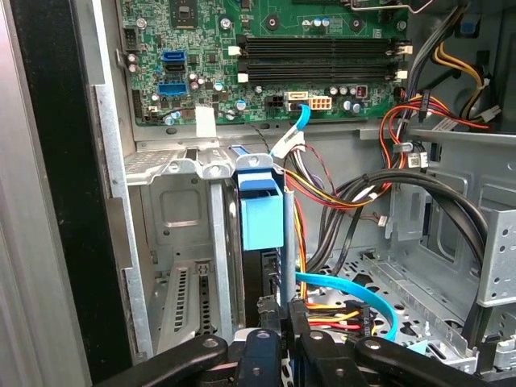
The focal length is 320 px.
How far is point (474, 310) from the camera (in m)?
0.221
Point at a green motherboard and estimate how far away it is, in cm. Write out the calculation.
Position in the image: (234, 56)
Edges: (126, 62), (399, 62)
Span in pixels = 399 - 126 = 273 px
True span ≈ 23.6 cm
Depth = focal length * true span / span in pixels = 320 * 23.6 / 273 = 27.7 cm
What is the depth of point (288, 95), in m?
0.283
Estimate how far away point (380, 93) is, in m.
0.303
